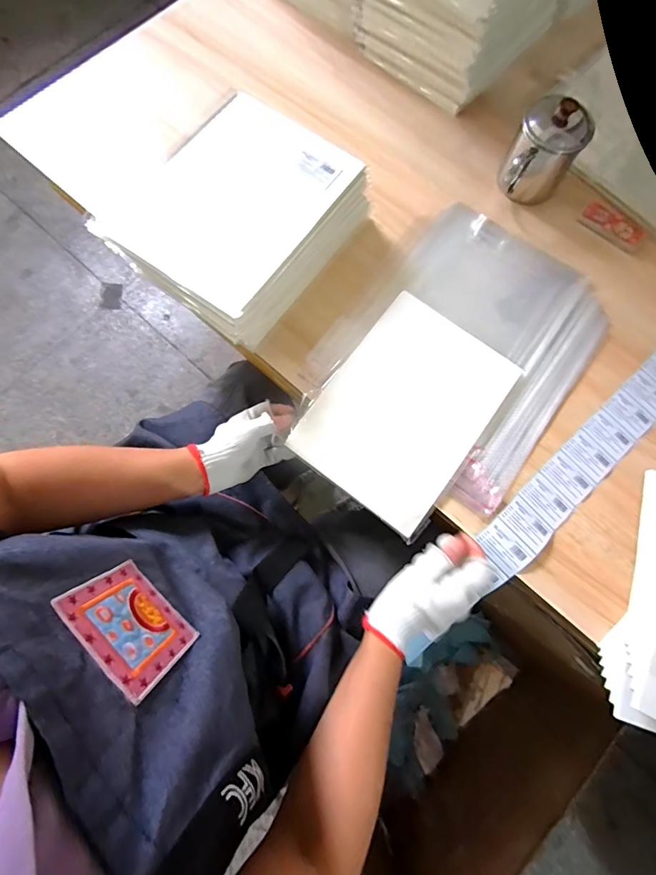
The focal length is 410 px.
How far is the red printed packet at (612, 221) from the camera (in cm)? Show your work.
Edge pixels: (584, 208), (640, 240)
Actual span ≈ 9.4 cm
Apparent span = sqrt((640 - 584)^2 + (240 - 208)^2) = 64 px
Depth = focal length * actual span / apparent span = 410 * 9.4 / 64 = 60.2 cm
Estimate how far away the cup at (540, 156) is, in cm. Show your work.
Edge pixels: (577, 100), (506, 197)
Actual span ≈ 16.4 cm
Apparent span = sqrt((577 - 506)^2 + (197 - 100)^2) = 120 px
Depth = focal length * actual span / apparent span = 410 * 16.4 / 120 = 56.0 cm
